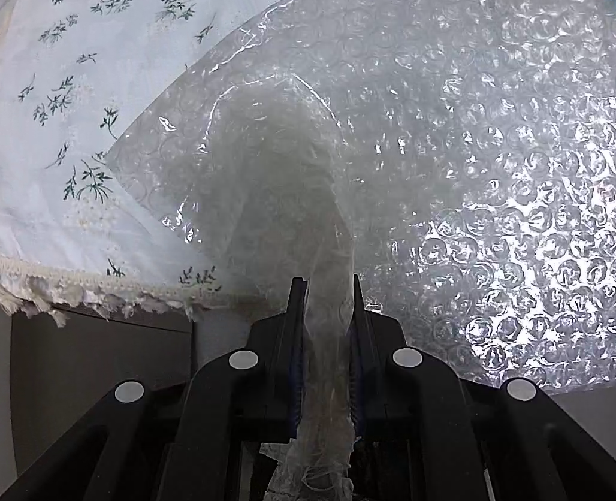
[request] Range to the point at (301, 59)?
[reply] About 14.8 cm from the camera.
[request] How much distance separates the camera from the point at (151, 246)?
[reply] I'd say 18.7 cm.
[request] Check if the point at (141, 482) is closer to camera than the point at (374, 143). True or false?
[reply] true
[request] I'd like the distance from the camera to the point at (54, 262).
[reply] 17.9 cm or so.
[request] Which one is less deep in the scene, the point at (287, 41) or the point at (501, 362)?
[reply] The point at (501, 362) is closer to the camera.
